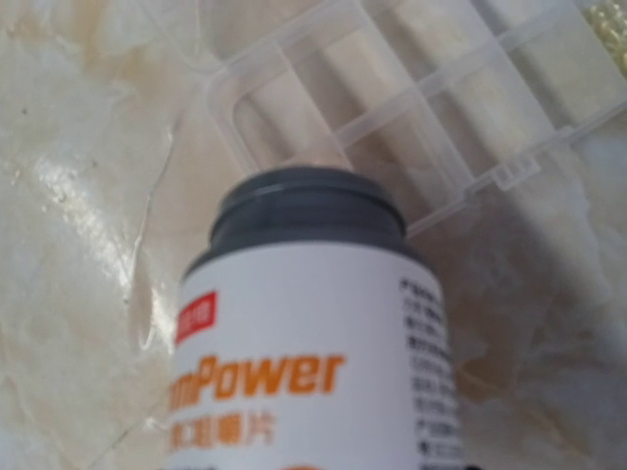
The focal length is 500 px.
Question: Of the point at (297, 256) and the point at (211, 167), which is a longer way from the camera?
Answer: The point at (211, 167).

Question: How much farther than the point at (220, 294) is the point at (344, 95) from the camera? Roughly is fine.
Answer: 7 centimetres.

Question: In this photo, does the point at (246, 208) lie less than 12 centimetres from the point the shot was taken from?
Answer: Yes.

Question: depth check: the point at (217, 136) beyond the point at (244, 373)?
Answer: Yes.

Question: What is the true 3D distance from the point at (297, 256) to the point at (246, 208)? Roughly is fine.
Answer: 2 centimetres.

